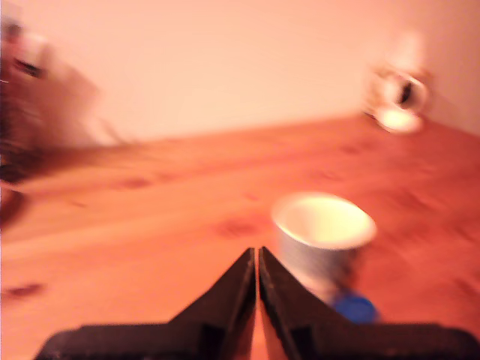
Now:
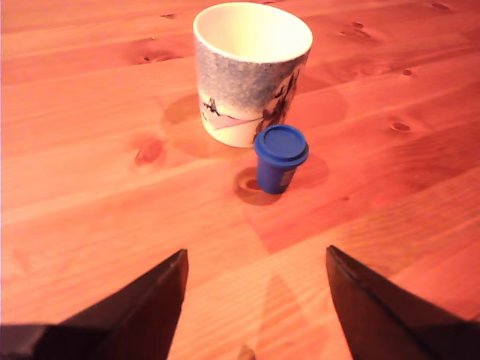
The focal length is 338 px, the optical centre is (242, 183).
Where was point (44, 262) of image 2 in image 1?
out of view
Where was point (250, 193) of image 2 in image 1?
hidden
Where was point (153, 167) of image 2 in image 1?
hidden
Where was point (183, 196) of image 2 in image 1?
hidden
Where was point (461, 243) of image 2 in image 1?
out of view
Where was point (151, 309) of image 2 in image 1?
on the gripper
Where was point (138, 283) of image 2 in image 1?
on the gripper
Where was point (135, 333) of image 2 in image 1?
on the gripper
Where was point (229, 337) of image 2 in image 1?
out of view
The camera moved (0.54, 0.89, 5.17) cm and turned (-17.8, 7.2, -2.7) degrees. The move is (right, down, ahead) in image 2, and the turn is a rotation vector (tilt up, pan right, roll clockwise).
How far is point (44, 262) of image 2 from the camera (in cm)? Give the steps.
Same point in image 1: out of view, so can't triangulate
Estimated depth ≈ 19.9 cm
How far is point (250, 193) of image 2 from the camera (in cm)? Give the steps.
Same point in image 1: hidden, so can't triangulate
Estimated depth ≈ 24.8 cm
